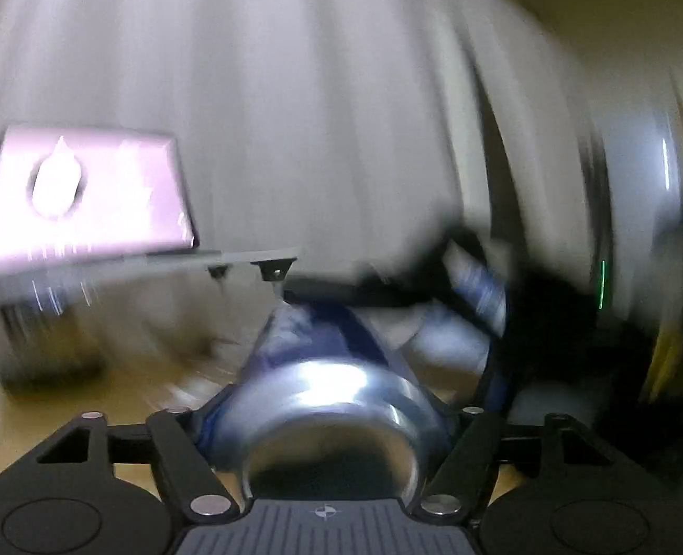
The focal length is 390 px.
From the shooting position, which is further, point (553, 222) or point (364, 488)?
point (553, 222)

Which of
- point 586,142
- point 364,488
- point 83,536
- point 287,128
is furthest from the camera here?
point 586,142

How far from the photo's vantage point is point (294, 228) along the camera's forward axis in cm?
84.0

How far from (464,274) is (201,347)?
2.303ft

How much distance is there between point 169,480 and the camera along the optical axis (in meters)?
0.064

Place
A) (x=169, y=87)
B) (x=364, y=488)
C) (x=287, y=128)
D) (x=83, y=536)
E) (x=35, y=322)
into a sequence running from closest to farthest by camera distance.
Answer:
(x=83, y=536), (x=364, y=488), (x=35, y=322), (x=169, y=87), (x=287, y=128)

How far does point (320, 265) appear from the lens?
872 mm

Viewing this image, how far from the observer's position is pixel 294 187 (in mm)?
841

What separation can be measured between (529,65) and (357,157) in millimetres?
1220

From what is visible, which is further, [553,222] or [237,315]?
[553,222]

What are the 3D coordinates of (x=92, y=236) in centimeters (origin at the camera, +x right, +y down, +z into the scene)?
(-25.3, -4.5, 34.1)

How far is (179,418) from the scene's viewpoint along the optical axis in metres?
0.094

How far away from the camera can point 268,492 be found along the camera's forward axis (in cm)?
8.7

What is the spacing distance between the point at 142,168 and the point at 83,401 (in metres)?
0.406

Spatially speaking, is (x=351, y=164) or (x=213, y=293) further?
(x=351, y=164)

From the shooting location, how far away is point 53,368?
1.754 feet

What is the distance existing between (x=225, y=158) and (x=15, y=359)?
57.1 centimetres

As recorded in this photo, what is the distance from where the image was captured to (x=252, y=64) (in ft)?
2.573

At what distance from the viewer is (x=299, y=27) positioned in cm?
84.7

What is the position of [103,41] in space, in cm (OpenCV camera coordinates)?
(-49.1, -50.9, 60.1)

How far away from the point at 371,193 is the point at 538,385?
836 mm

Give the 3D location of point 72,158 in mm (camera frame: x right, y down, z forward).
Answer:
(-305, -141, 357)

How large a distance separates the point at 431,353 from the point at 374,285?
74.3cm
